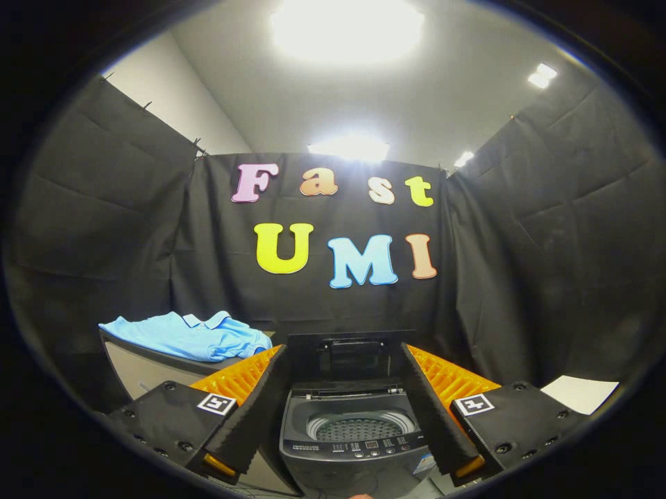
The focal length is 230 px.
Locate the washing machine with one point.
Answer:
(354,434)

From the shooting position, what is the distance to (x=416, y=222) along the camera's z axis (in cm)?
129.8

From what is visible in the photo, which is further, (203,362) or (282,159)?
(282,159)

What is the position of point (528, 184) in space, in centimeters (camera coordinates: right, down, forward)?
(83.9, -34.7, 67.3)

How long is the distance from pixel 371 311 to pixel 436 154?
303.2cm

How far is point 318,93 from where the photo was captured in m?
1.92

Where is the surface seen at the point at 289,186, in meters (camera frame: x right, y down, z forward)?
(-0.270, -0.441, 1.333)

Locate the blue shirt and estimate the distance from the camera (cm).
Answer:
(191, 336), 38.9 cm

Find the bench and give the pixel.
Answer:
(143,371)

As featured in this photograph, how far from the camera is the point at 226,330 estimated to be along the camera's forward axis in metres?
0.47

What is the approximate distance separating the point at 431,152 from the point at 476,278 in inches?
107.35

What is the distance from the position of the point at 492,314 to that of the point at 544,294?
30.0 centimetres

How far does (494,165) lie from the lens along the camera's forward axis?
912 mm

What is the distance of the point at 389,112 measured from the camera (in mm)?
2177

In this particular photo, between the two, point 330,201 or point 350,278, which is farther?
point 330,201

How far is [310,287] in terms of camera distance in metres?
1.13

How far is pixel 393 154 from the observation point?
304.4 cm

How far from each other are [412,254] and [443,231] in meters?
0.30

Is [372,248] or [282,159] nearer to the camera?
[372,248]

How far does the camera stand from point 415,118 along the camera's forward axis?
87.47 inches
